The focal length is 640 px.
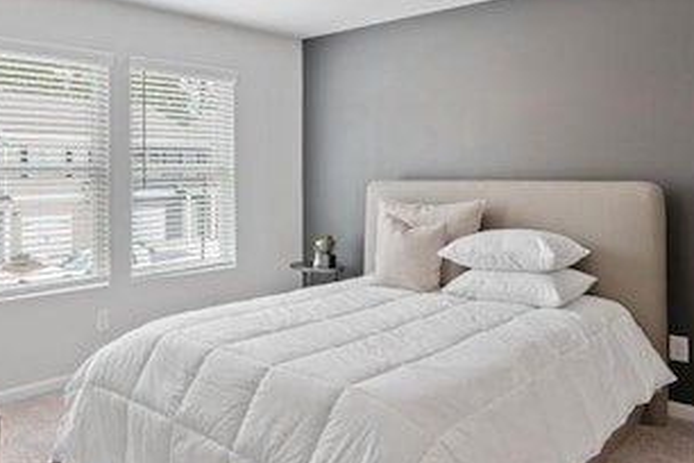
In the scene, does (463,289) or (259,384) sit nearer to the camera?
(259,384)

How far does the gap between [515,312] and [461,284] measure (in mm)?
447

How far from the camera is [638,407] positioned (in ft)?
11.3

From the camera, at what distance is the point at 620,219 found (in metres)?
3.62

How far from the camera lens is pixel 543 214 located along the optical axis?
391 cm

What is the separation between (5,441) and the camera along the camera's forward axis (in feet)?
10.2

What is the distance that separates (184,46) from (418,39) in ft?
5.52

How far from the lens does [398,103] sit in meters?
4.77

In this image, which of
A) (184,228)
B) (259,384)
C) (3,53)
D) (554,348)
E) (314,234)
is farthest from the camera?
(314,234)

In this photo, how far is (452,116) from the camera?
4490 millimetres

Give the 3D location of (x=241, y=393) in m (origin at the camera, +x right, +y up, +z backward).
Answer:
(-0.37, -0.54, -2.23)

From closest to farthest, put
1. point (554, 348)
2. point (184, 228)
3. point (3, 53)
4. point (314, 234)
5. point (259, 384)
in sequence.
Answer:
point (259, 384), point (554, 348), point (3, 53), point (184, 228), point (314, 234)

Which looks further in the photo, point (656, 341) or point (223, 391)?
point (656, 341)

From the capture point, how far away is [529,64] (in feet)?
13.4

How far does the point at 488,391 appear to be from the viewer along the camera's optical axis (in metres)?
2.22

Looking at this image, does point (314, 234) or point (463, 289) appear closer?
point (463, 289)

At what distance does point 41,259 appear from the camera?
147 inches

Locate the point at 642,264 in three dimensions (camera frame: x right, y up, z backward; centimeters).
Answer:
(154, -15, -356)

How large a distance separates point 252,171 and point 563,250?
244cm

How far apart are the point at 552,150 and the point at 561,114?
0.74 feet

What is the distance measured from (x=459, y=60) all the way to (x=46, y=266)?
3.00 m

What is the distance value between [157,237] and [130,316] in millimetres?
567

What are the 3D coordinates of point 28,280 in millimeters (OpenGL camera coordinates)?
(-1890, -280, -3675)
